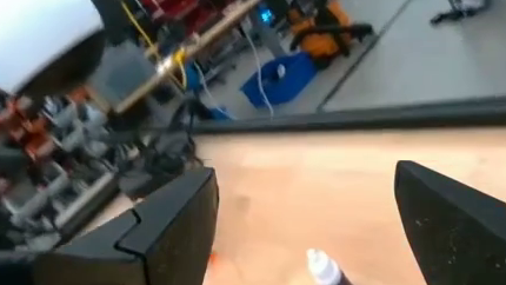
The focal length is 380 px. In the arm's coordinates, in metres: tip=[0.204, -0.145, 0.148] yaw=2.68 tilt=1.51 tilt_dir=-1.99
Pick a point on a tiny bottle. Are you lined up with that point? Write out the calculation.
Tiny bottle: pixel (331, 278)
Going straight down, the gripper lands: below the image
Offset right in the image ~ -0.052 m
Offset up in the image ~ 0.088 m
Image right, in the arm's axes = (cos(yaw), sin(yaw)) = (cos(2.68), sin(2.68)) = (-0.895, 0.445)
Image up, in the arm's axes = (-sin(yaw), cos(yaw)) = (-0.445, -0.895)
Move = offset right * image right + offset up * image up = -0.052 * (-0.895, 0.445) + 0.088 * (-0.445, -0.895) = (0.007, -0.102) m
New position = tip + move = (0.204, -0.145) + (0.007, -0.102) = (0.211, -0.247) m
Length of the move = sqrt(0.007**2 + (-0.102)**2) = 0.102 m
Lined up (within 0.02 m)? 0.102 >= 0.02, so no
